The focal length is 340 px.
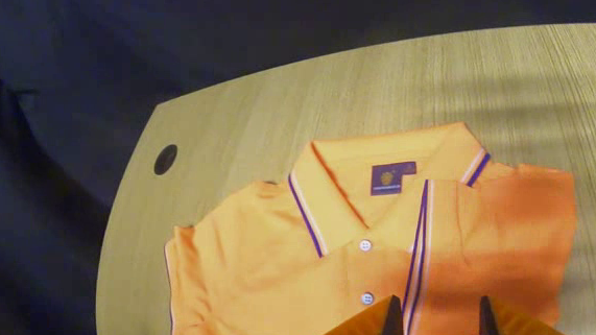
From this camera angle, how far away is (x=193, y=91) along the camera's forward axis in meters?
0.552

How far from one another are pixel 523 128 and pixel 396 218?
0.442 feet

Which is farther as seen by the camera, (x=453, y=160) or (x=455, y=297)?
(x=453, y=160)

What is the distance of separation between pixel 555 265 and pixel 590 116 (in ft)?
0.490

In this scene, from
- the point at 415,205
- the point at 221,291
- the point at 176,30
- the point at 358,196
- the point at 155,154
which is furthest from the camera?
the point at 155,154

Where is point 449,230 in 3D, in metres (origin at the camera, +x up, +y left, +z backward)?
(-0.047, -0.095, -0.195)

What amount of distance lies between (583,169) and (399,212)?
144 mm

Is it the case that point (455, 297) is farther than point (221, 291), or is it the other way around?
point (221, 291)

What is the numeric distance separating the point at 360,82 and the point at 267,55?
163mm

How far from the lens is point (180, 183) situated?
16.66 inches

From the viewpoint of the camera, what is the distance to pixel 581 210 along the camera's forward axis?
163 mm

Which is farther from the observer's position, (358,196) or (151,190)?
(151,190)

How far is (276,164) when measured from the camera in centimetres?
34.3

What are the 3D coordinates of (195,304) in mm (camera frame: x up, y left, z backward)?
(-148, 116, -304)

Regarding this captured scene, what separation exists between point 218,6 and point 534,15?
368mm

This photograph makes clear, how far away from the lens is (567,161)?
0.187 meters

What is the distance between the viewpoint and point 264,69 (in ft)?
1.556

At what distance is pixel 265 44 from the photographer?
0.422 m

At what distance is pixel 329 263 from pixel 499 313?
5.34 inches

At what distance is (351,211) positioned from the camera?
24.6cm

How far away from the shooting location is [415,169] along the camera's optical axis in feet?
0.800

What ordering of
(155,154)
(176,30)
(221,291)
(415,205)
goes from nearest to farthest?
(415,205) < (221,291) < (176,30) < (155,154)

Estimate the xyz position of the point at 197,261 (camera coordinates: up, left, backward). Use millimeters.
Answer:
(-105, 112, -329)
